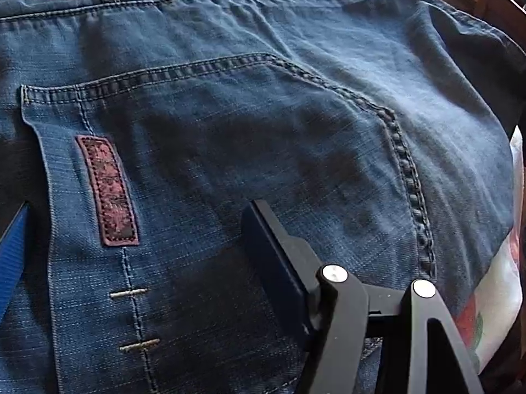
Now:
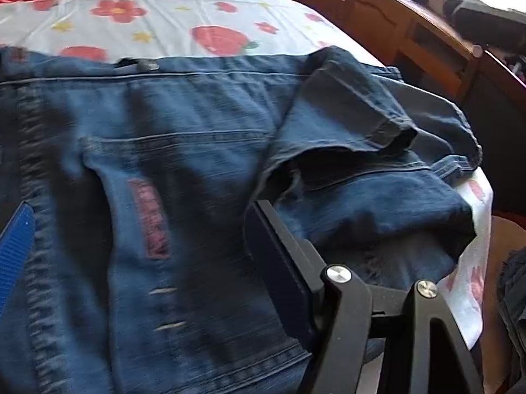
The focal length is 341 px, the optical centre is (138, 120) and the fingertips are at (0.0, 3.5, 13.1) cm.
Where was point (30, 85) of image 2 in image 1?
out of view
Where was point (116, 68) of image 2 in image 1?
[66, 1]
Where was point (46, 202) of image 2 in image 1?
out of view
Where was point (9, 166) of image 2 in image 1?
out of view
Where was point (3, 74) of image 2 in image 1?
out of view
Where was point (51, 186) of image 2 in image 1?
out of view
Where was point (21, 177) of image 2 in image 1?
out of view
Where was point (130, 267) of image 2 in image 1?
[78, 261]
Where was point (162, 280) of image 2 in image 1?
[128, 277]
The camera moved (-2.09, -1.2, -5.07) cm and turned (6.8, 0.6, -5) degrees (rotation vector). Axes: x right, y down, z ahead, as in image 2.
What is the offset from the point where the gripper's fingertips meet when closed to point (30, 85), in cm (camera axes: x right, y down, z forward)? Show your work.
Same point in image 1: out of view, so can't triangulate
Estimated depth ≈ 21.0 cm
Right of the camera ≈ -7.0 cm
Down from the camera ≈ -2.3 cm
From the fingertips = (right, down, depth) - fingertips = (-7.0, -2.3, 21.0) - (0.0, 3.5, 13.1) = (-7.0, -5.8, 7.9) cm
Between the fingers? no
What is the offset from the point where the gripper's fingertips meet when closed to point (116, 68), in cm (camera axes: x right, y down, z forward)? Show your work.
Same point in image 1: (66, 1)
Lens distortion: small
With the camera's turn undone = (66, 1) rotated by (-6.8, -0.6, 5) degrees = (73, 39)
Shift in x = 73 - 116 = -43 px
Pixels from centre = 73 - 138 = -65 px
Depth = (focal length · move right - pixels from centre · move ahead) / shift = (341 · (-2.09) - (-65) · (-5.07)) / (-43) = (-712.69 - 329.55) / (-43) = -1042.24 / (-43) = 24.2 cm
Right of the camera = (x - centre x) · depth / focal length = (116 - 138) · 24.2 / 341 = -1.6 cm
Down from the camera = (y - centre y) · depth / focal length = (68 - 120) · 24.2 / 341 = -3.7 cm
From the fingertips = (right, down, depth) - fingertips = (-1.6, -3.7, 24.2) - (0.0, 3.5, 13.1) = (-1.6, -7.2, 11.1) cm
Between the fingers? no
